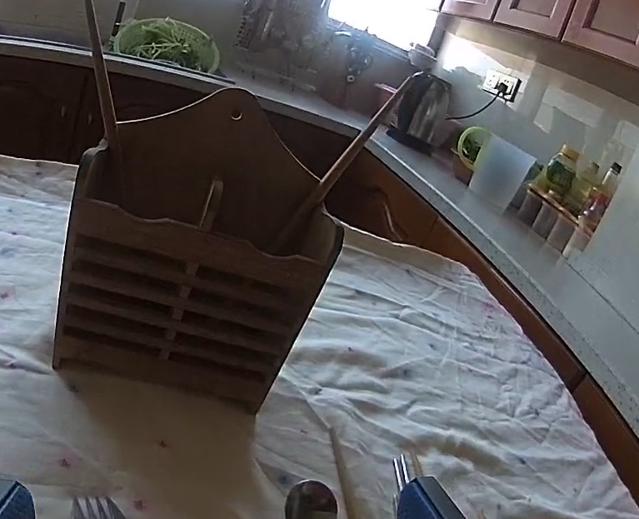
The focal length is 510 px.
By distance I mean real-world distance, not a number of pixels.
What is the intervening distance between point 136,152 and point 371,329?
0.973 ft

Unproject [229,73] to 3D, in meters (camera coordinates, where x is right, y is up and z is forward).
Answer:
(-0.242, 0.555, 1.442)

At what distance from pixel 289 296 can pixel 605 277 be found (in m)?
0.92

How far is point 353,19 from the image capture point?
75.32 inches

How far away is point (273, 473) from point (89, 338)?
139 millimetres

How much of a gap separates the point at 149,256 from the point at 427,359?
322 millimetres

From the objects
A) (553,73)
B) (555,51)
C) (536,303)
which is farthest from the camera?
(553,73)

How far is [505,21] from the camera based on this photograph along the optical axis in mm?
1298

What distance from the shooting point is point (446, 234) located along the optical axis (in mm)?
979

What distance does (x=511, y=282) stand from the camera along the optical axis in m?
0.81

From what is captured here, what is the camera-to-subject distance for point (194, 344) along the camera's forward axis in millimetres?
300

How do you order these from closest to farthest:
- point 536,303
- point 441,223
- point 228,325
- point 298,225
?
1. point 228,325
2. point 298,225
3. point 536,303
4. point 441,223

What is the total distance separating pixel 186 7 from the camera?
1.56 metres

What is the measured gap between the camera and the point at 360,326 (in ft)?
1.65

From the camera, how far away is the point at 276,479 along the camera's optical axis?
0.29 meters

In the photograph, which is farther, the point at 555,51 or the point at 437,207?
the point at 555,51

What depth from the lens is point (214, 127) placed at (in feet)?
1.00

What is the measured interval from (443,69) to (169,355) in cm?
204.5

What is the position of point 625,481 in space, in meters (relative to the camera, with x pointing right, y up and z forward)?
(0.398, -0.247, 0.516)

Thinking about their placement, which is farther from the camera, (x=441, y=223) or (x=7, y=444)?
(x=441, y=223)

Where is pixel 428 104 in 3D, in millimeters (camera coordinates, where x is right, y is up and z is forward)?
(333, 458, 1454)

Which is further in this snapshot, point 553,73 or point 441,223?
point 553,73

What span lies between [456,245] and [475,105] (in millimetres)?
1086
